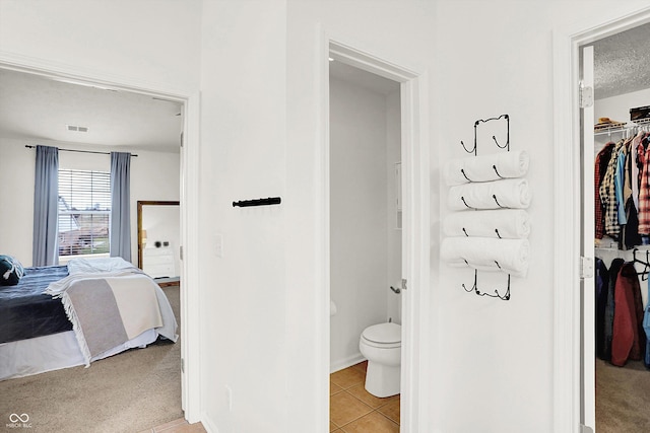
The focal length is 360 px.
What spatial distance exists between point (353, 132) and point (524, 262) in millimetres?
1944

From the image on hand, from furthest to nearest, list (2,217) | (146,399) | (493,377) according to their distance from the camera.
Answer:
(2,217)
(146,399)
(493,377)

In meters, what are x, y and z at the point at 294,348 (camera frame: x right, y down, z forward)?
(-0.12, 0.51, 1.38)

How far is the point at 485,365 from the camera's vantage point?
1.70m

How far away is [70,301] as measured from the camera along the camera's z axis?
3.27m

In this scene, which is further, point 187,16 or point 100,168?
point 100,168

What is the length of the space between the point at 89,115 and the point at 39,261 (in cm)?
281

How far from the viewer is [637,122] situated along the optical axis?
9.63ft

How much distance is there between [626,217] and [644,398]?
1300mm

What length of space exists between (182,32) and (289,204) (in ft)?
4.77

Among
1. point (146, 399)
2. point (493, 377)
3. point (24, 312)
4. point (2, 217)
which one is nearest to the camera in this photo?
point (493, 377)

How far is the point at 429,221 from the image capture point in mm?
1866

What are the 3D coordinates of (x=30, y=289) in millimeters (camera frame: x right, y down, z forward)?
(-2942, 732, 3561)

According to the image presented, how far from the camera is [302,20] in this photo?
4.58 feet

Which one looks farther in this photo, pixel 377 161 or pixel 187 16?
pixel 377 161

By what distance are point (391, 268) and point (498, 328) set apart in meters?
1.67

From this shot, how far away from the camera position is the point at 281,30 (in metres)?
1.37

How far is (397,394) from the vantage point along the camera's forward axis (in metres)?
2.56

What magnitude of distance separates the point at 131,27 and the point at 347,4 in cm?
120

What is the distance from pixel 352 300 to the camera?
3.10 m

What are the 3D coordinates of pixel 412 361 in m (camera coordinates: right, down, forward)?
(0.45, 0.75, 1.84)

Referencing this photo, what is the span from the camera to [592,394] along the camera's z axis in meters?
1.46
